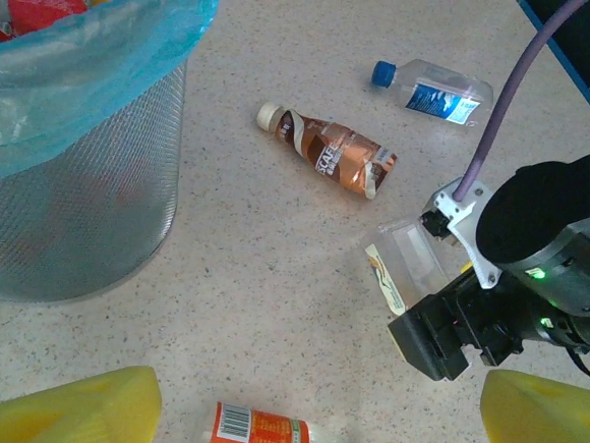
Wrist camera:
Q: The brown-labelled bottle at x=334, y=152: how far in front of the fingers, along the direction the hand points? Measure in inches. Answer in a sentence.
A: To be level with the brown-labelled bottle at x=334, y=152, the gripper must still advance 14.1 inches.
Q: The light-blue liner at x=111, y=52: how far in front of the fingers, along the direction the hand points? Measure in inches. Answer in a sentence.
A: To be level with the light-blue liner at x=111, y=52, the gripper must still advance 3.0 inches.
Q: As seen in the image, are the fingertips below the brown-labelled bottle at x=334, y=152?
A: Yes.
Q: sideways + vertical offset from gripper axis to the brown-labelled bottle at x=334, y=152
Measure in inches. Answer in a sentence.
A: In gripper coordinates, pointing the fingers straight at the brown-labelled bottle at x=334, y=152 calls for a shift of 0.6 inches right and 1.3 inches down.
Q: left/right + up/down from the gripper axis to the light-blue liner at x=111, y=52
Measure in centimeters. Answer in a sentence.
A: The sideways and vertical offset from the gripper's axis to the light-blue liner at x=111, y=52 is 6.9 centimeters left and 7.0 centimeters up.
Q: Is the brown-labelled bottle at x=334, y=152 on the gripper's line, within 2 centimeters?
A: No
